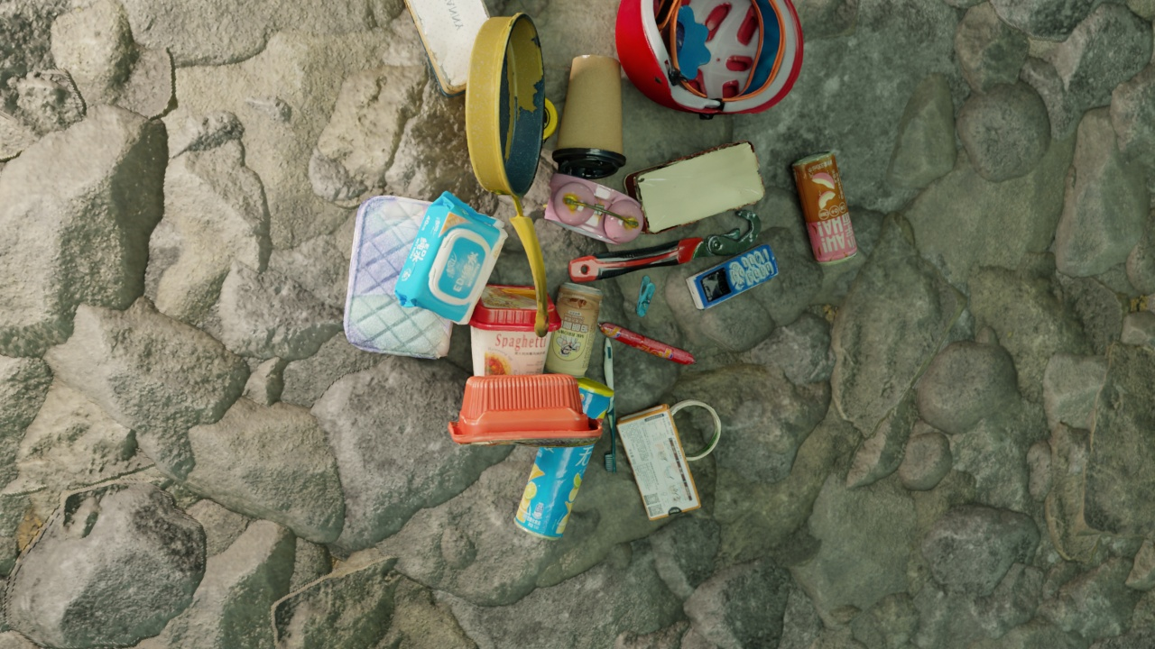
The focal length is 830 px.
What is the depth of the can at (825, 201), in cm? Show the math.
Edges: (811, 155), (838, 262)
Actual size across the line of sight ≈ 15.0 cm
Size in the image = √((838 - 811)² + (262 - 155)²) = 110 px
Distance = focal length · actual size / size in the image = 830 · 15.0 / 110 = 113.2 cm
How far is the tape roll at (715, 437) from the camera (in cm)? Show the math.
Edges: (686, 399), (706, 456)
Actual size across the line of sight ≈ 8.5 cm
Size in the image = √((706 - 686)² + (456 - 399)²) = 60 px
Distance = focal length · actual size / size in the image = 830 · 8.5 / 60 = 117.6 cm
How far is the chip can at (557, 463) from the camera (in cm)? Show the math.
Edges: (593, 380), (534, 535)
Actual size across the line of sight ≈ 22.0 cm
Size in the image = √((593 - 534)² + (535 - 380)²) = 166 px
Distance = focal length · actual size / size in the image = 830 · 22.0 / 166 = 110.0 cm
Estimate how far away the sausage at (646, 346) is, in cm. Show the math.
Edges: (598, 326), (694, 362)
Actual size across the line of sight ≈ 13.9 cm
Size in the image = √((694 - 598)² + (362 - 326)²) = 103 px
Distance = focal length · actual size / size in the image = 830 · 13.9 / 103 = 112.0 cm
